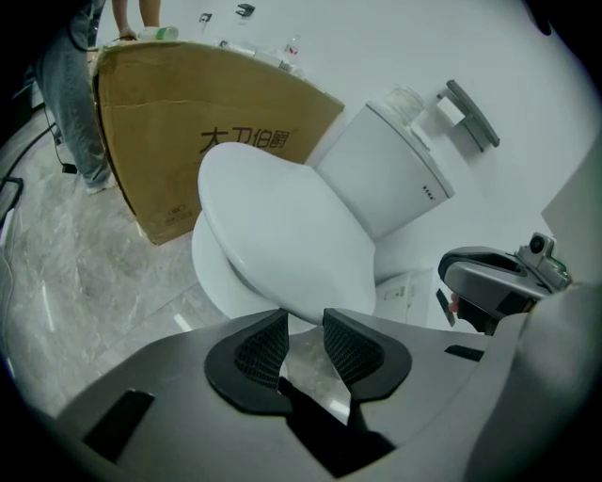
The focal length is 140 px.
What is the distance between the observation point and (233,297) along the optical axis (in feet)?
0.634

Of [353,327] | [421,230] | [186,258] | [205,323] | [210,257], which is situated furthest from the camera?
[421,230]

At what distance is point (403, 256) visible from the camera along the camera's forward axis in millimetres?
674

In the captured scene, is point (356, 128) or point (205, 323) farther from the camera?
point (205, 323)

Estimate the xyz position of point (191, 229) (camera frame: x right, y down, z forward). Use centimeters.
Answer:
(-49.0, -4.6, 52.4)

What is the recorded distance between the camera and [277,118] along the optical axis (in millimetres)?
383

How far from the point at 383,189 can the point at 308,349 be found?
2.390 ft

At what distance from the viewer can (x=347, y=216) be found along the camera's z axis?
1.329 feet

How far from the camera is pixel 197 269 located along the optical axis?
179mm

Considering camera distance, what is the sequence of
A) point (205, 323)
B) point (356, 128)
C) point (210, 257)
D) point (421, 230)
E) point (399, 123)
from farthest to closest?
1. point (421, 230)
2. point (205, 323)
3. point (356, 128)
4. point (399, 123)
5. point (210, 257)

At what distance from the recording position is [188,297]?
0.425 metres

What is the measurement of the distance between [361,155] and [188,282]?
29.45 inches

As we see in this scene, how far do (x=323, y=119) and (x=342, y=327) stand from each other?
738 millimetres

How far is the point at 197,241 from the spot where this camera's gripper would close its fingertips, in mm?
203

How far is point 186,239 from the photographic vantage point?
505 millimetres

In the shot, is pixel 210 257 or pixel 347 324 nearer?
pixel 347 324

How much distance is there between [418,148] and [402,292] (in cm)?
56.5

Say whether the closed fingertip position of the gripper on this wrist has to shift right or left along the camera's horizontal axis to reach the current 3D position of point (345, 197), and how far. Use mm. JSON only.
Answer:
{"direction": "right", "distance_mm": 130}

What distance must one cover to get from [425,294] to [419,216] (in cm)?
33.8

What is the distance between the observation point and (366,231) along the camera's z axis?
45.1 centimetres

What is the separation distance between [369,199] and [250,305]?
421mm

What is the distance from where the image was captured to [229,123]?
0.960 feet

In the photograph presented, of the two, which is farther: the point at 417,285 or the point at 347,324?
the point at 417,285

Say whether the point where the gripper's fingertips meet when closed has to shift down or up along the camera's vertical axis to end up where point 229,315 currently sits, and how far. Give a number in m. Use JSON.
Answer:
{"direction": "down", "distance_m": 0.056}

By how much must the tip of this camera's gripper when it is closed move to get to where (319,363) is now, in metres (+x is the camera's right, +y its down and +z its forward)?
(0.068, 0.553, 0.450)

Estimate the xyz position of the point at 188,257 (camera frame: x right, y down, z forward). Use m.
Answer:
(-0.468, 0.072, 0.483)

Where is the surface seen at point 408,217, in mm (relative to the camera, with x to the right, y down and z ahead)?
(314, -66, 367)
